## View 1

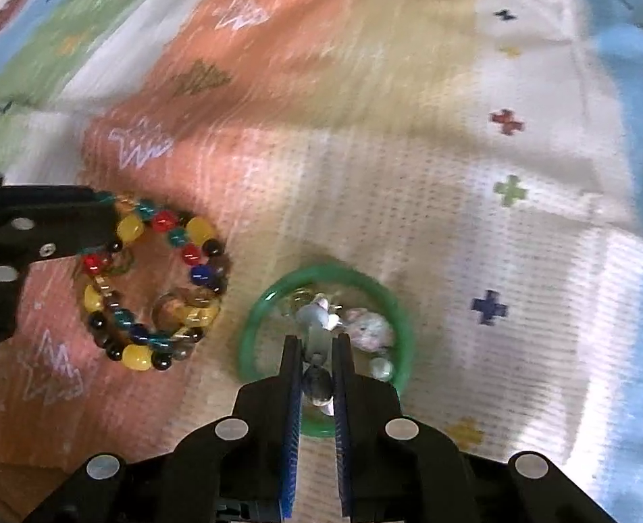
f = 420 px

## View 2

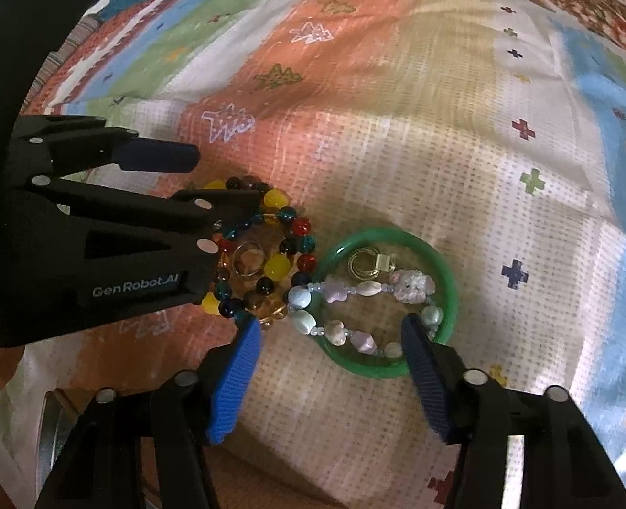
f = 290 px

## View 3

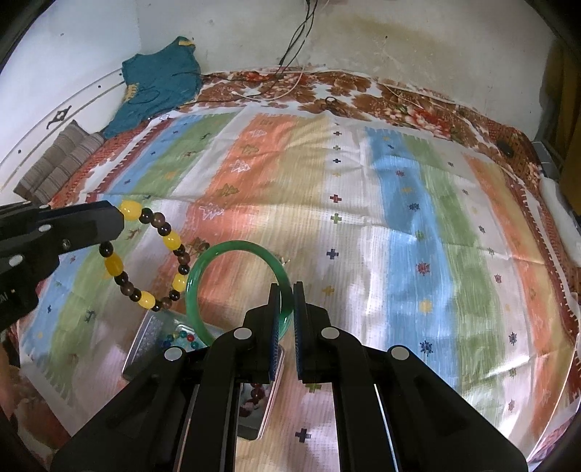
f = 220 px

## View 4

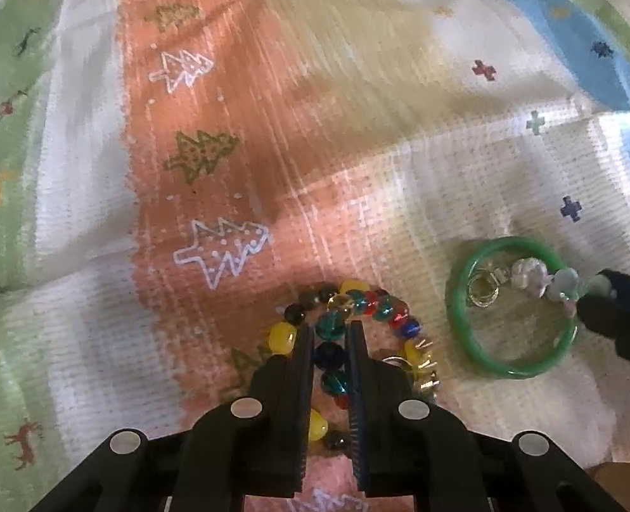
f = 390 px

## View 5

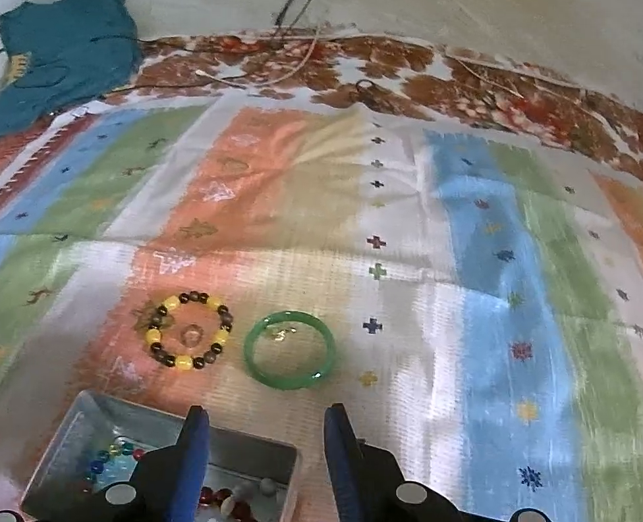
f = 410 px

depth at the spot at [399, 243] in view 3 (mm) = 305
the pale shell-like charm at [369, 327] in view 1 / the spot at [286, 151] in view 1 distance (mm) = 93
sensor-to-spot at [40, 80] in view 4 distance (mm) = 218
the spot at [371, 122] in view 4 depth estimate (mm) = 197
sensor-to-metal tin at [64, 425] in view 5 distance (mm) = 188
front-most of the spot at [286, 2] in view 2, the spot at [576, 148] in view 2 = spot at [576, 148] in view 2
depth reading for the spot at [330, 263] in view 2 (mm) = 146
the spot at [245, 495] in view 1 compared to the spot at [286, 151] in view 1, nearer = spot at [245, 495] in view 1
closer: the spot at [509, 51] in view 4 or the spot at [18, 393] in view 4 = spot at [18, 393] in view 4
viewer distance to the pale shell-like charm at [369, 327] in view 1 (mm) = 173
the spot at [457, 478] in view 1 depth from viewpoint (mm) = 65
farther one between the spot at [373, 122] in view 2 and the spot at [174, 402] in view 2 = spot at [373, 122] in view 2
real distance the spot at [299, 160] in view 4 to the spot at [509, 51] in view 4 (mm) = 184
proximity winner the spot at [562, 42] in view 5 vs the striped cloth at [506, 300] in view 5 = striped cloth at [506, 300] in view 5
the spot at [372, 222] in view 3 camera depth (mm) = 319
